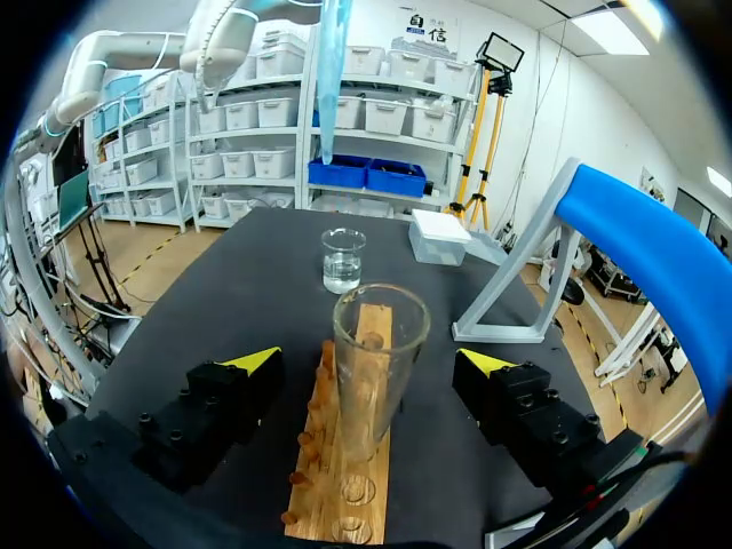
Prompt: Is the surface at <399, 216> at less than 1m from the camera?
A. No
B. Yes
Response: A. No

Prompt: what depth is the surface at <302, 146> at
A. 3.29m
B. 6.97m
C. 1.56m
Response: C. 1.56m

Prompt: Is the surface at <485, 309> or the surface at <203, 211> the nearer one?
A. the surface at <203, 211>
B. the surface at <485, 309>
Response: B. the surface at <485, 309>

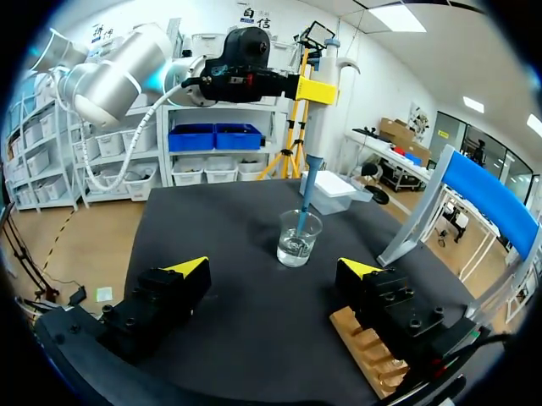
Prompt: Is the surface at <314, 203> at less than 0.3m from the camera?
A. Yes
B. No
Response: B. No

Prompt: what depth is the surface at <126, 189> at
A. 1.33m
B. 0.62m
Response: A. 1.33m

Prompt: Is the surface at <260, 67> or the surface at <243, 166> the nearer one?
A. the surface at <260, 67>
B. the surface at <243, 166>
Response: A. the surface at <260, 67>

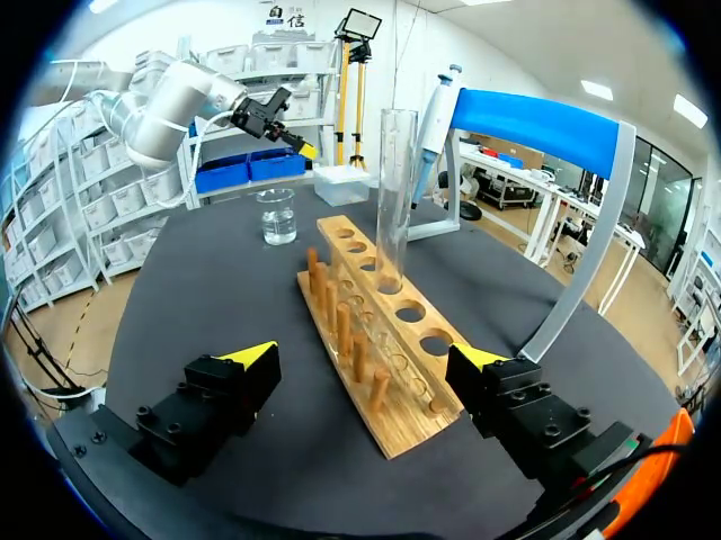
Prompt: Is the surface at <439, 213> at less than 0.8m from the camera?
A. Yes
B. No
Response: A. Yes

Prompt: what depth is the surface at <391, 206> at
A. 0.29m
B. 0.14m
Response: B. 0.14m

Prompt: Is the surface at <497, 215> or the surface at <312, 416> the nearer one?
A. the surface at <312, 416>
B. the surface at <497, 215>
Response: A. the surface at <312, 416>

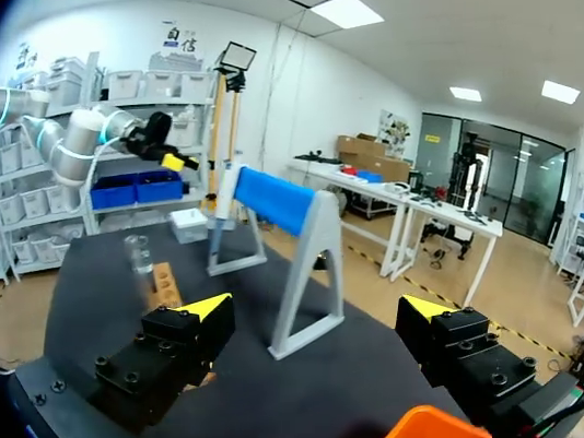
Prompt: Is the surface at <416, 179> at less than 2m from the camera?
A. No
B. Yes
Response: A. No

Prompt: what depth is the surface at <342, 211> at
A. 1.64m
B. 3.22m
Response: B. 3.22m

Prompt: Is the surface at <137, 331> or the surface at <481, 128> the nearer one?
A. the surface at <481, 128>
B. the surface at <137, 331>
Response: B. the surface at <137, 331>

